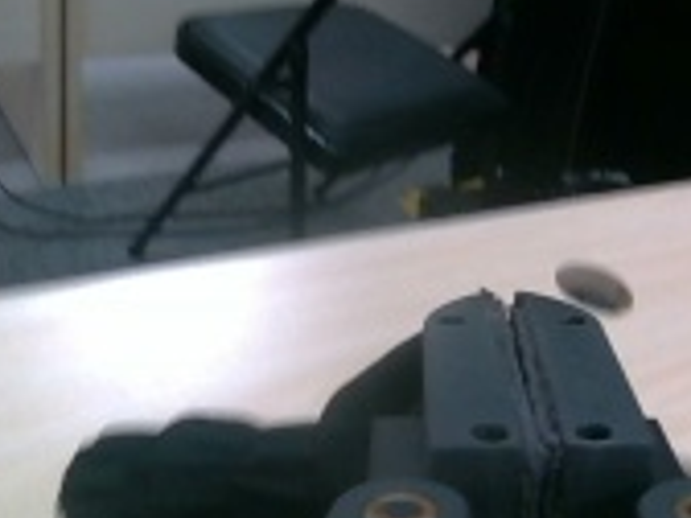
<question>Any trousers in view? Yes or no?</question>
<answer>no</answer>
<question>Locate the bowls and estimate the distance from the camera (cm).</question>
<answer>bowls not visible</answer>
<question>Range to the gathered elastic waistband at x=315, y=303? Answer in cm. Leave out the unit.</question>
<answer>gathered elastic waistband not visible</answer>
